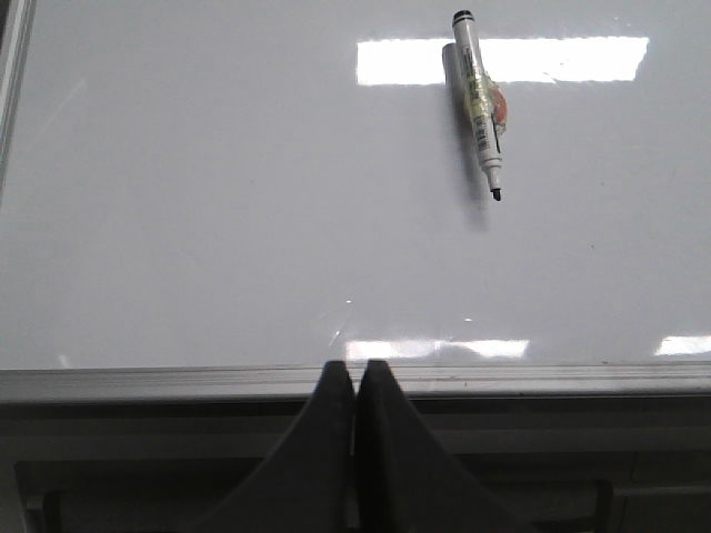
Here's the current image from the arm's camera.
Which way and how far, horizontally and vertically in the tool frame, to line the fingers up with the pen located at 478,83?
It's 85 mm to the right and 44 mm up in the gripper's frame.
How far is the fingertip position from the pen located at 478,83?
The gap is 295 mm.
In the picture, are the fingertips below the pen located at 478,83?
Yes.
